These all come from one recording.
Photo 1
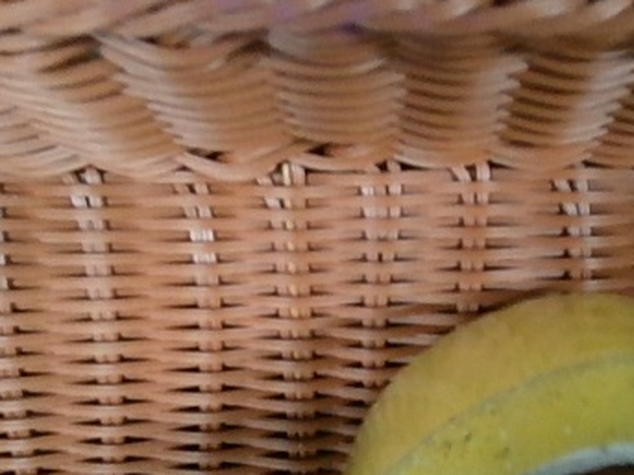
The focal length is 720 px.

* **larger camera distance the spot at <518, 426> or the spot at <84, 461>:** spot at <84, 461>
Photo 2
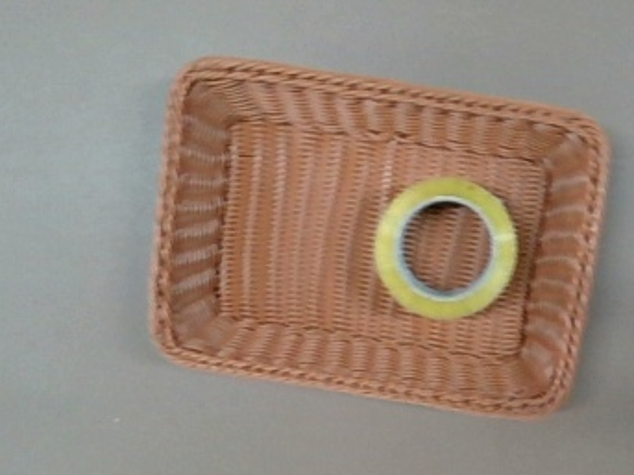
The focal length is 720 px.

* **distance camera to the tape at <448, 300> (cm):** 56.8
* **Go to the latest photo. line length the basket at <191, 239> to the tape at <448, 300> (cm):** 21.8
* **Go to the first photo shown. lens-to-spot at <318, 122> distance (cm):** 13.9
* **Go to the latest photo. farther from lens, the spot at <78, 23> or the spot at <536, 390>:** spot at <78, 23>
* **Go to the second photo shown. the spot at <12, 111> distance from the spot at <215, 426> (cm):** 32.4
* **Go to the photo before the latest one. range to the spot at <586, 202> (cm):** 15.9
